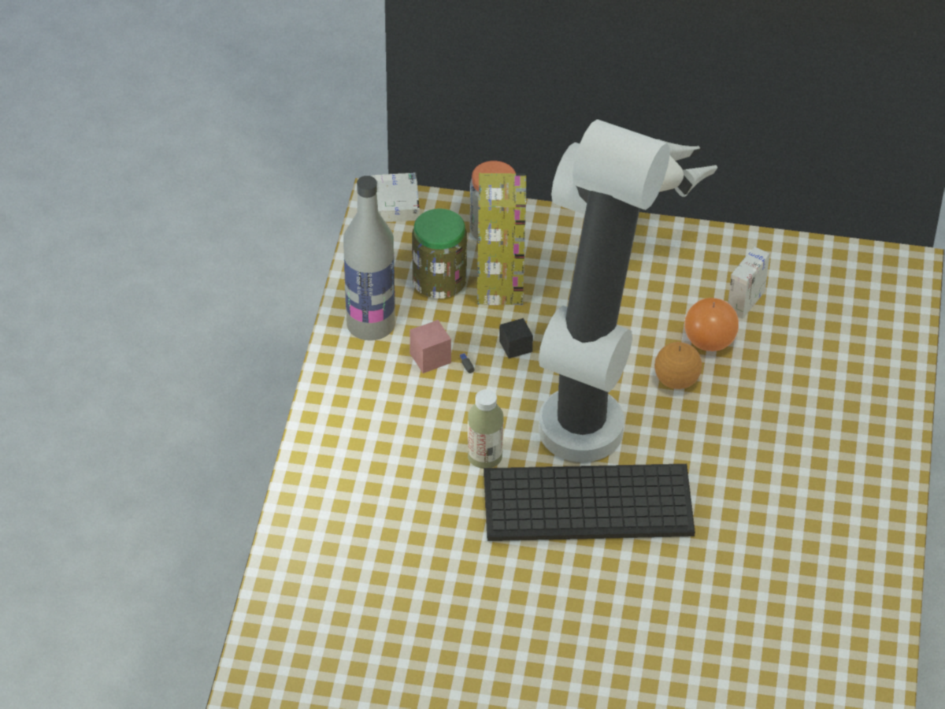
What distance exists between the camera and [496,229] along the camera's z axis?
4.024 m

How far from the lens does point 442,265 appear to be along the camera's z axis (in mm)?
4093

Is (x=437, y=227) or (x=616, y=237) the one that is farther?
(x=437, y=227)

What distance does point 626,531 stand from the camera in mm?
3824

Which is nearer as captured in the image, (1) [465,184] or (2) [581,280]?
(2) [581,280]

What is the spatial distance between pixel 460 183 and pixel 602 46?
43.5cm

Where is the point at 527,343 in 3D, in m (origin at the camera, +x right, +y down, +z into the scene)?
(0.084, -0.016, 4.059)

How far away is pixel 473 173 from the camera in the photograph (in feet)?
13.680

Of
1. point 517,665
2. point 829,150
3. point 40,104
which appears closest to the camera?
point 517,665

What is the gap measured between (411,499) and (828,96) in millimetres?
1116

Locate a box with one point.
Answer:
[398, 197]

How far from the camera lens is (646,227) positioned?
426.6 centimetres

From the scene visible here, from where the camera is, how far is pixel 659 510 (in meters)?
3.847

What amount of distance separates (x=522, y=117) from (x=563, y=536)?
3.432 ft

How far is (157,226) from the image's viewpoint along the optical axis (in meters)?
5.184

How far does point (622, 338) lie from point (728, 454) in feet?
0.919

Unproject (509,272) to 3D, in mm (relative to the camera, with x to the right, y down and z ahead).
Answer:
(57, -126, 4093)

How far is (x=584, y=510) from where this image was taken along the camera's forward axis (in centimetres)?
384.6
